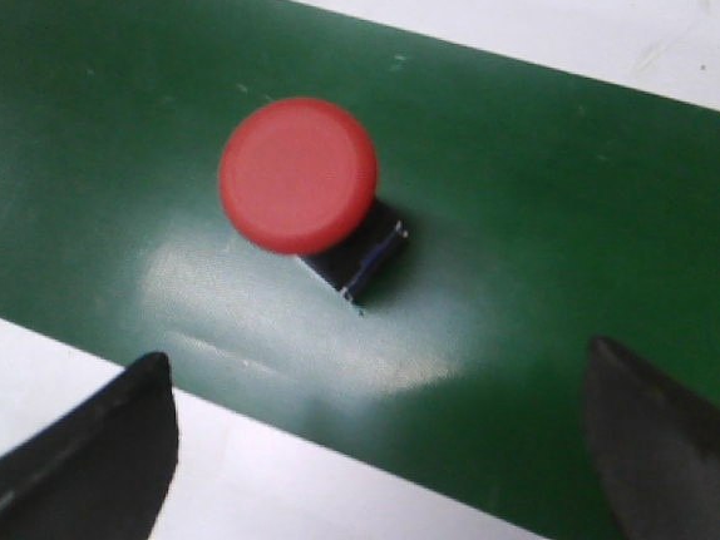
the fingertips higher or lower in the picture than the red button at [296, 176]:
lower
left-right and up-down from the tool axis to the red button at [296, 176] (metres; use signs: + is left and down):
0.02, -0.03
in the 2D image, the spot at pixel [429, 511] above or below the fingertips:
below
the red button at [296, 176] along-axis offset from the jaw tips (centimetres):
4
